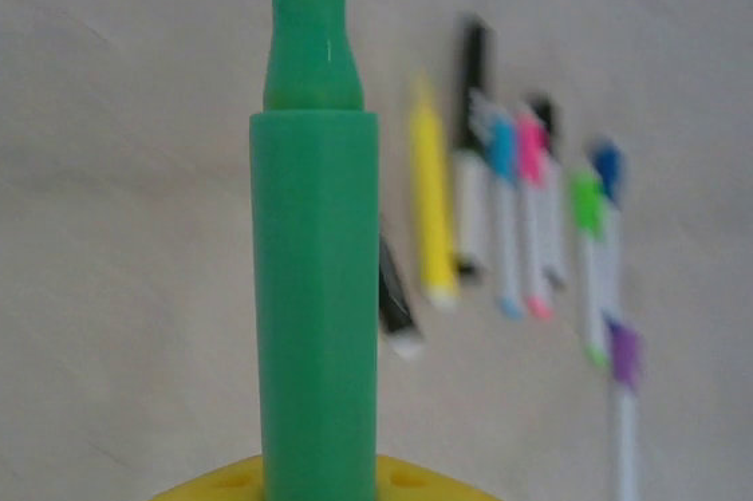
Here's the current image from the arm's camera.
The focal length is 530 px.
Query: For my lab report, what is the width of the yellow highlighter?
Result: 0.017 m
Query: How far apart, point to point, are the green pen at (587, 197) and the green plastic highlighter barrel at (314, 137)?
[1] 0.292 m [2] 0.152 m [3] 0.041 m [4] 0.079 m
Result: 1
Query: The yellow highlighter, length end to end?
[1] 0.378 m [2] 0.220 m [3] 0.651 m [4] 0.128 m
Result: 4
Query: Tell me how far into the scene the green plastic highlighter barrel sits, measured from the camera.
[1] 0.124 m [2] 0.058 m
Result: 2
